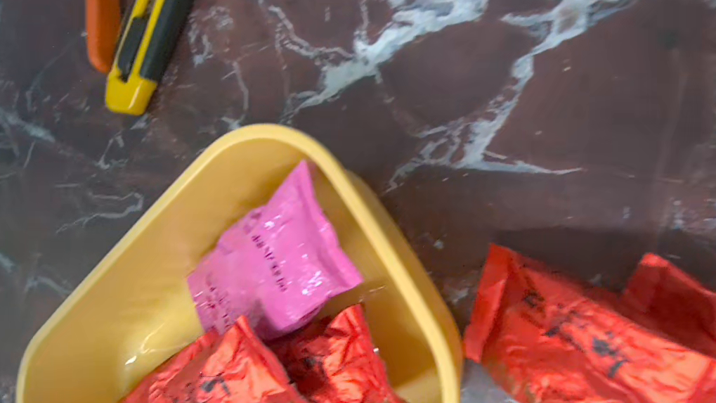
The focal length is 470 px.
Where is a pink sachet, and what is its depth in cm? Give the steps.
Pixel: (277, 266)
Edge pixels: (239, 221), (309, 319)
Size in the image = √((309 - 239)² + (319 - 221)²) = 120 px
True size ≈ 5.3 cm
Distance = focal length × true size / size in the image = 470 × 5.3 / 120 = 20.8 cm
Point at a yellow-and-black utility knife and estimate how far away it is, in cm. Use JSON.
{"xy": [150, 34], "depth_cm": 29.1}
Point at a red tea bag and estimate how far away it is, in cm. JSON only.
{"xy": [628, 392], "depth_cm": 17.7}
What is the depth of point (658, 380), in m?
0.17
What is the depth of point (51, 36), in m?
0.35
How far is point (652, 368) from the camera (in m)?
0.17
